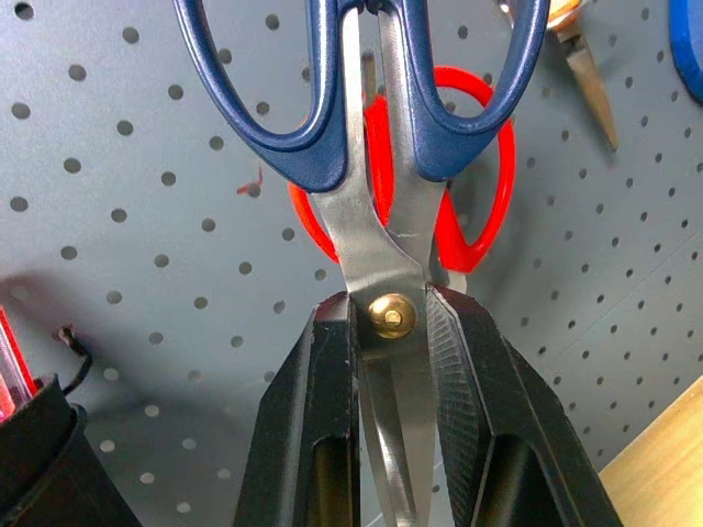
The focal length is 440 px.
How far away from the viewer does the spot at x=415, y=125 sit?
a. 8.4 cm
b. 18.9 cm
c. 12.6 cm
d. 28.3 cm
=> a
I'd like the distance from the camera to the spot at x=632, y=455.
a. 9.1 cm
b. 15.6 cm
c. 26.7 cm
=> c
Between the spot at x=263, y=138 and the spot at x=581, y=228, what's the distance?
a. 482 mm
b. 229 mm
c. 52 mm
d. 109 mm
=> b
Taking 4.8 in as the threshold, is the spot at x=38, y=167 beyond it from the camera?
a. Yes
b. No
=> a
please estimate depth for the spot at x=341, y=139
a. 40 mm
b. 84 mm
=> b
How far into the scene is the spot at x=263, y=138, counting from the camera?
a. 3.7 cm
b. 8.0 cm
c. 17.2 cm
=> b
